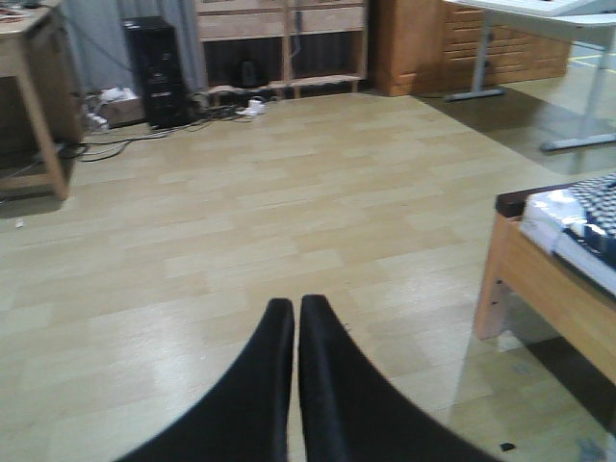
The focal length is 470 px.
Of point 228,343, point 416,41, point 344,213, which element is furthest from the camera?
point 416,41

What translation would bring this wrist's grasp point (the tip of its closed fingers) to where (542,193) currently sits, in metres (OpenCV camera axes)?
(0.535, -0.070, 0.932)

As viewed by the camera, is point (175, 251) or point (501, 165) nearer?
point (175, 251)

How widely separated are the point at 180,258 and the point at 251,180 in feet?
2.274

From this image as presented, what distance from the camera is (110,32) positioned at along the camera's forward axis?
10.198ft

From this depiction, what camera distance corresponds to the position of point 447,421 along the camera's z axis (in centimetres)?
112.9

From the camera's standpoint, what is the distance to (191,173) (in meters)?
2.405

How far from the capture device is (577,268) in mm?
976

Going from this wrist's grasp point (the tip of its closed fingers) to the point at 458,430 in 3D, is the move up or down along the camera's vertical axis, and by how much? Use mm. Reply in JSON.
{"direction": "down", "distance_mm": 472}

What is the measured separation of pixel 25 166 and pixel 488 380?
7.864ft

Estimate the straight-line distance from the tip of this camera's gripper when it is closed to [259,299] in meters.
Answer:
1.429

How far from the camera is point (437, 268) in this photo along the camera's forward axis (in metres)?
1.653

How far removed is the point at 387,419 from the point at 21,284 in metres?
1.839

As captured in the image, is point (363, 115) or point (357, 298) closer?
point (357, 298)

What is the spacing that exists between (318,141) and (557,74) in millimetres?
2305

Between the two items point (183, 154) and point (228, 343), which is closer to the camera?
point (228, 343)

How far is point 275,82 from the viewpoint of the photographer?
3.461 metres

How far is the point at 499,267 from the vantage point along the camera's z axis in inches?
48.45

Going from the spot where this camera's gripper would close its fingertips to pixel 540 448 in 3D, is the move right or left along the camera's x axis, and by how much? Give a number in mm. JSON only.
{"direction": "right", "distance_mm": 535}

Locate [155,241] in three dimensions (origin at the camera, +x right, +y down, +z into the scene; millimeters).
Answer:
(-552, 112, 1847)

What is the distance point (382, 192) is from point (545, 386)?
1120mm

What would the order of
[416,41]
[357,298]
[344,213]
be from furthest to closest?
1. [416,41]
2. [344,213]
3. [357,298]

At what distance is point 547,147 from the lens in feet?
8.261

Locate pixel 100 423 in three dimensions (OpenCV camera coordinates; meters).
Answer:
(-0.469, 0.503, 1.142)

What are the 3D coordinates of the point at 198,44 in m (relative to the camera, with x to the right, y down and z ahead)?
(-0.674, -1.138, 3.245)

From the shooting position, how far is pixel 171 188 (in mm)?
2261

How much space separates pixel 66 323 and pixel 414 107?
256.2cm
